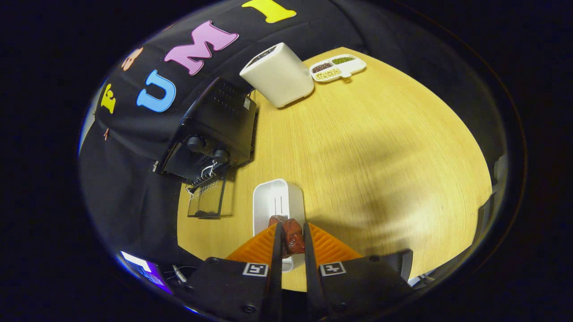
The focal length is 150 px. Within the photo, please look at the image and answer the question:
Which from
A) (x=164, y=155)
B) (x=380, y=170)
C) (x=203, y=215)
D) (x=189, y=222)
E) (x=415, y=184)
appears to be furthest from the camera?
(x=189, y=222)

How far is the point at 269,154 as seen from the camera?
30.7 cm

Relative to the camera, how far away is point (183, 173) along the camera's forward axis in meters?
0.41

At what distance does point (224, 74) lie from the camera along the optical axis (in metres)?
0.55

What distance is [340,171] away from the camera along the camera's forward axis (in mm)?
204

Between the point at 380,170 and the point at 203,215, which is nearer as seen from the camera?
the point at 380,170

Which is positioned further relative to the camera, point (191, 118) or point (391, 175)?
point (191, 118)

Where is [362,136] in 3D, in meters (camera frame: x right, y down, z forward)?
(0.110, -0.054, 0.203)

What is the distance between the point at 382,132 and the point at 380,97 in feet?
0.31

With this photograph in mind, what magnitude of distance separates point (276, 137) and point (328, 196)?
7.47 inches

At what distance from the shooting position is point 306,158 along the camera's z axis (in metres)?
0.25

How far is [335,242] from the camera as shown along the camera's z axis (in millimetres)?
98

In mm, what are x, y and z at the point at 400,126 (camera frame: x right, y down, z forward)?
(167, -71, 169)

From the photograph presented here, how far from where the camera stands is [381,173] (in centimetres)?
16.7

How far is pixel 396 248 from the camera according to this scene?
11.4 cm

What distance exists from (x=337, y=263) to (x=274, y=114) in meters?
0.38

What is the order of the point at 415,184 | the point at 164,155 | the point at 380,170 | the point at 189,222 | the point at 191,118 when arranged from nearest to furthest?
1. the point at 415,184
2. the point at 380,170
3. the point at 191,118
4. the point at 164,155
5. the point at 189,222

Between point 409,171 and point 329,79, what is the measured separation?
297 millimetres

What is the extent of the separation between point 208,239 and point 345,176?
42.2 cm

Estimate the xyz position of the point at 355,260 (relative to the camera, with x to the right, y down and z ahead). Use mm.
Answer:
(39, 65, 65)

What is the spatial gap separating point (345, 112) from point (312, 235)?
23.5 cm

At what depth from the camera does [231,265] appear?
0.204ft
